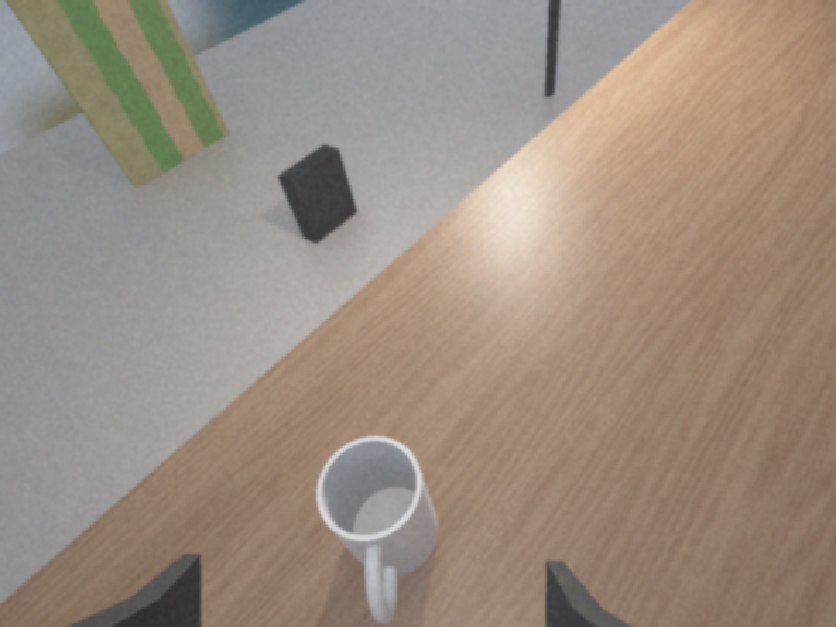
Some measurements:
lateral correction for the surface at (644, 376): right
left or right from the gripper to the surface at (677, 430): right
fingertip-to-mug @ (373, 504) distance: 10.7 in
up-down alignment to the surface at (644, 376), tool frame: 0.9 in up
